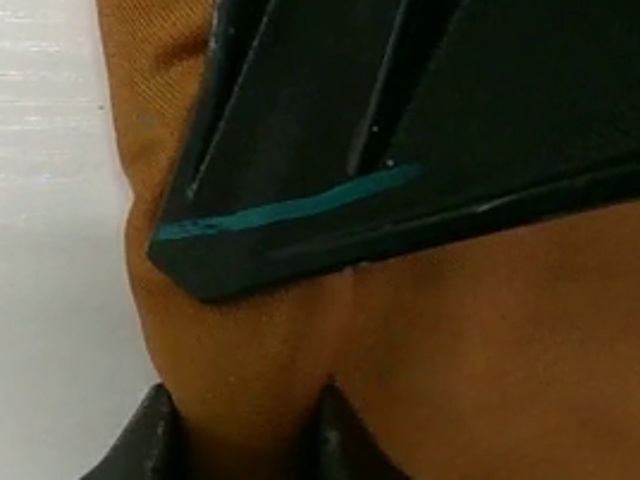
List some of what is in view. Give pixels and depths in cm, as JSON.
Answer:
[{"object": "napkin", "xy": [622, 347], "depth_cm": 17.9}]

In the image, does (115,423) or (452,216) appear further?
(115,423)

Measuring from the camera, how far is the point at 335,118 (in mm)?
108

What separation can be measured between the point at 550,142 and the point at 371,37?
23 millimetres

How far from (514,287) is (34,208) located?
0.272 ft

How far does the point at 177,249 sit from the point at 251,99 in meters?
0.024

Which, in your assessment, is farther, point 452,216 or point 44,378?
point 44,378

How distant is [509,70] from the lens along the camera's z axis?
9.5 centimetres

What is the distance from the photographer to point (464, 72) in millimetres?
98

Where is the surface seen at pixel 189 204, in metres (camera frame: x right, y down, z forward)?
(-0.017, -0.005, 0.123)

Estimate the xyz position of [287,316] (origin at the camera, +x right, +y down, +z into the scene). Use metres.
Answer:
(-0.005, 0.011, 0.131)

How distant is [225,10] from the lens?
0.110 metres

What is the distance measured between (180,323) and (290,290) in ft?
0.053

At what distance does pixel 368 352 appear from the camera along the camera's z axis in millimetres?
158

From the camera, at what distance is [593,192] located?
8.9cm

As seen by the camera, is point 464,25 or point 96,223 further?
point 96,223

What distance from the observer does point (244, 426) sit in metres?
0.133

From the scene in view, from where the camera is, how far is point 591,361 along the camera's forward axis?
0.581 ft
